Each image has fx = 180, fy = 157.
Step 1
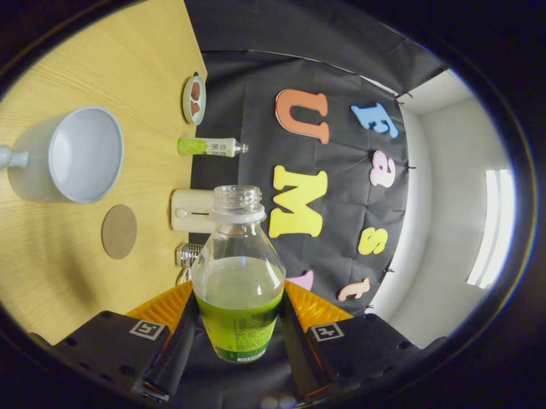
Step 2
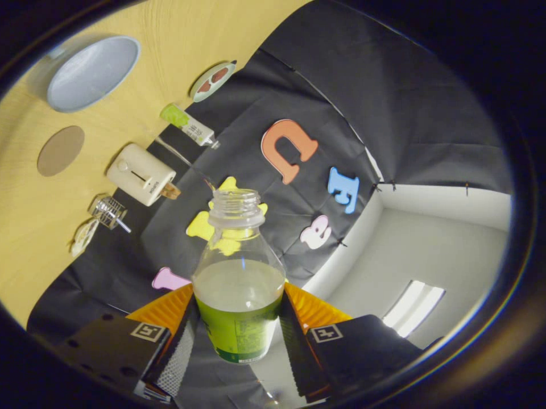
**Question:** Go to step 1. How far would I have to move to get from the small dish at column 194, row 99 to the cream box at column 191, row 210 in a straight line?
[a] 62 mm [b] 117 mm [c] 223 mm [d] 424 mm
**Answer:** [d] 424 mm

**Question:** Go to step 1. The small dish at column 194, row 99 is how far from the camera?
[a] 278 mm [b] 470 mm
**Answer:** [b] 470 mm

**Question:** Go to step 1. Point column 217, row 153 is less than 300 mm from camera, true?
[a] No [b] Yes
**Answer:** [a] No

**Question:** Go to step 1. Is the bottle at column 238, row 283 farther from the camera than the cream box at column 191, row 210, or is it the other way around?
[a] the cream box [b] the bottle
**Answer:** [a] the cream box

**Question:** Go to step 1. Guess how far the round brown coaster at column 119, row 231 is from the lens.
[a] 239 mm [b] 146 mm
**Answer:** [a] 239 mm

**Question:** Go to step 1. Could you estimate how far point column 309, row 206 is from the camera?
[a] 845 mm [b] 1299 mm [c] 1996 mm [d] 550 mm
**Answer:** [a] 845 mm

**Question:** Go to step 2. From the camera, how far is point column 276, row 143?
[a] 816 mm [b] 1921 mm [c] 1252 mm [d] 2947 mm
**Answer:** [a] 816 mm

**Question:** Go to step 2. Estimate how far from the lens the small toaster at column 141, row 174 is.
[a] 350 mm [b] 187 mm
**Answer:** [a] 350 mm

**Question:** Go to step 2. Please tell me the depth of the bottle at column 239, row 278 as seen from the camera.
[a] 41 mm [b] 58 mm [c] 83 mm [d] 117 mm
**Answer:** [c] 83 mm

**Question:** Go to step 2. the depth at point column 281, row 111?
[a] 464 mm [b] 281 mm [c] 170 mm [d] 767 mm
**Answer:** [d] 767 mm

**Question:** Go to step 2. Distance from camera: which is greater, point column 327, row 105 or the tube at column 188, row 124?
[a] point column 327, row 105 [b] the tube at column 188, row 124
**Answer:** [a] point column 327, row 105

